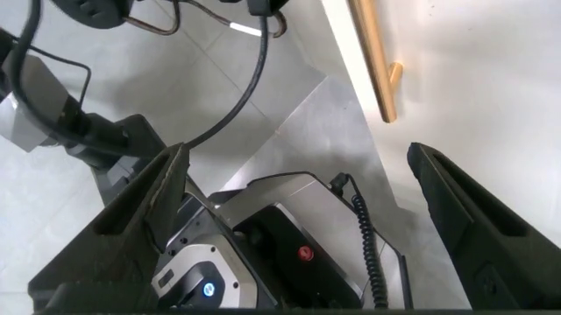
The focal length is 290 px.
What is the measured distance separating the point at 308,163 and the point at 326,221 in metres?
0.194

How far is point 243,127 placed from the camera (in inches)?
34.96

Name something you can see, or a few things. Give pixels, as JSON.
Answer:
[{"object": "door handle", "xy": [375, 61]}]

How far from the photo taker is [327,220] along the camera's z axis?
842mm

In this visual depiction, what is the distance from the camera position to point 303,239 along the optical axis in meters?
0.836

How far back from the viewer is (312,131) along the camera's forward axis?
0.930 m

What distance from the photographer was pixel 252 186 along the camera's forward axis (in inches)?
36.22

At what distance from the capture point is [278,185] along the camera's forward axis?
91.0 centimetres

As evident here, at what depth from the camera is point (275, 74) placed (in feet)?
2.641

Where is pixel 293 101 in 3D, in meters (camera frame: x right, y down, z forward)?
(0.041, -0.172, 0.898)

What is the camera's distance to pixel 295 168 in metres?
0.950

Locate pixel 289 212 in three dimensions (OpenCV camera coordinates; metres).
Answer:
(0.029, 0.168, 0.875)
